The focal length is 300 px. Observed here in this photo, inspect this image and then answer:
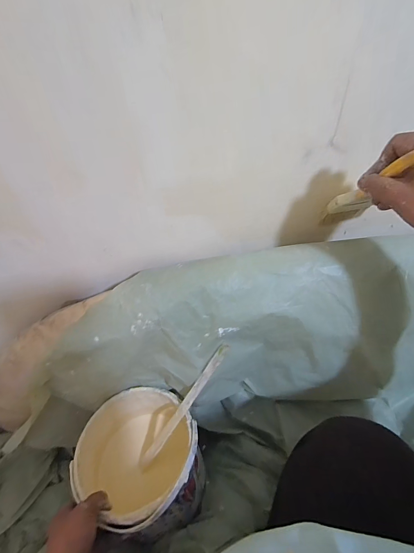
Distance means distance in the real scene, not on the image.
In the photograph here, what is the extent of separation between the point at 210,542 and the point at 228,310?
31.5 centimetres

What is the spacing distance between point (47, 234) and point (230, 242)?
10.20 inches

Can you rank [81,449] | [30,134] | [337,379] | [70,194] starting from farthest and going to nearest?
[337,379] → [81,449] → [70,194] → [30,134]

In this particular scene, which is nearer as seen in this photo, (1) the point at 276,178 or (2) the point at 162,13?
(2) the point at 162,13

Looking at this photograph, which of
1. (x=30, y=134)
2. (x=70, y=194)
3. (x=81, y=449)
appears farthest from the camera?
(x=81, y=449)

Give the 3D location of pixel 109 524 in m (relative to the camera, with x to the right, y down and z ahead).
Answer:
(-0.121, 0.306, 0.373)

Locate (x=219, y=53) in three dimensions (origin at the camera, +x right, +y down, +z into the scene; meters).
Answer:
(0.012, -0.212, 0.286)

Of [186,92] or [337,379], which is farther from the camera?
[337,379]

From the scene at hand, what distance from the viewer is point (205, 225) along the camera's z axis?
42.6 cm

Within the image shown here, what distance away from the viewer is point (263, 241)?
453 mm

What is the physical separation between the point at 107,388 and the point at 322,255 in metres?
0.39

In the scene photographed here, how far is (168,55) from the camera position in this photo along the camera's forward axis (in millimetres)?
283

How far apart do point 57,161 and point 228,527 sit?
54.4 cm

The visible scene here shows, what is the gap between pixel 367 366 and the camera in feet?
1.60

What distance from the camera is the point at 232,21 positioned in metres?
0.27

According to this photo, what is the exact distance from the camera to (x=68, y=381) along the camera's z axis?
480 millimetres

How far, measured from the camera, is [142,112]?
0.32 m

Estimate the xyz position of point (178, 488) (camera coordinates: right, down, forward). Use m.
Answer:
(-0.036, 0.275, 0.392)

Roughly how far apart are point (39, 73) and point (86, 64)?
1.81 inches

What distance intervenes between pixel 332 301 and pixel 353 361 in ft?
0.46

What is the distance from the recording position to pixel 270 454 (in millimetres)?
540

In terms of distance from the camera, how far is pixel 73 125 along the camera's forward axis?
12.83 inches

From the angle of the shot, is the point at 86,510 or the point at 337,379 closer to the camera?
the point at 86,510
